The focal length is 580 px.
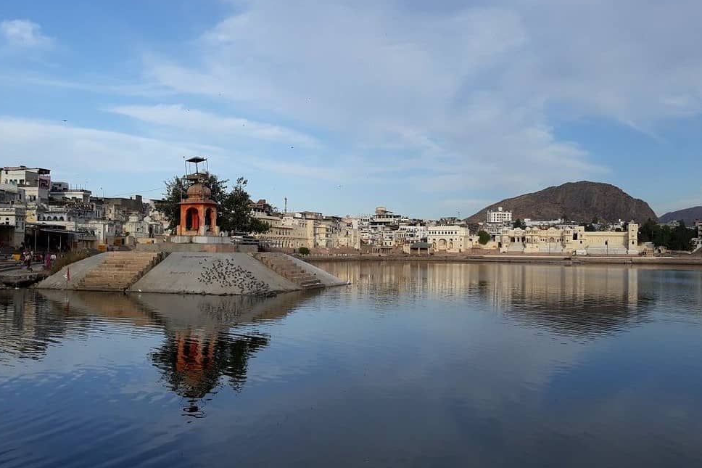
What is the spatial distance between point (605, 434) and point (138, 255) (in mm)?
39500

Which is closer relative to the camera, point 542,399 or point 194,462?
point 194,462

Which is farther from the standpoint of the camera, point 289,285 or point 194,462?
point 289,285

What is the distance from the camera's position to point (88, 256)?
48.8 meters

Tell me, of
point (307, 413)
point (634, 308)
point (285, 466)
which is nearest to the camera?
point (285, 466)

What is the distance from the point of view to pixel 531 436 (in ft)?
45.5

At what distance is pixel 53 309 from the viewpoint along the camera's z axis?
3232 centimetres

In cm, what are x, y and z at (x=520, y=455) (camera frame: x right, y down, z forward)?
(370, 483, 1276)

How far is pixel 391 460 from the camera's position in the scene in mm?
12398

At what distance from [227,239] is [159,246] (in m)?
5.72

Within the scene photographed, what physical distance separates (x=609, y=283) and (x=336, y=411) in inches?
2252

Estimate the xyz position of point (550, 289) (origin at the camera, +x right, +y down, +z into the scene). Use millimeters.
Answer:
(18886, 5214, 55161)

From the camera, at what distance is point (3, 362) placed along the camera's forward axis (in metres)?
19.7

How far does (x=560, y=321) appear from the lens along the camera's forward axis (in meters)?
32.4

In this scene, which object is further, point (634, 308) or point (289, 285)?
point (289, 285)

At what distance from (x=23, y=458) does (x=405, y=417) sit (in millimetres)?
8655

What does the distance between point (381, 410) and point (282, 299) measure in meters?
25.7

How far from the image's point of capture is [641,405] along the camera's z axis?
1657 centimetres

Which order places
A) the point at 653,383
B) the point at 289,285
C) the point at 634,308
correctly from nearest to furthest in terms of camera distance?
the point at 653,383, the point at 634,308, the point at 289,285

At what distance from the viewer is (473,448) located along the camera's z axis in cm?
1305

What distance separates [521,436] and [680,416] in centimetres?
513

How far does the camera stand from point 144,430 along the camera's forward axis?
1370cm

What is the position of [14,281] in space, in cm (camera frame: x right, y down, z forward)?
(-2476, 352, 4315)
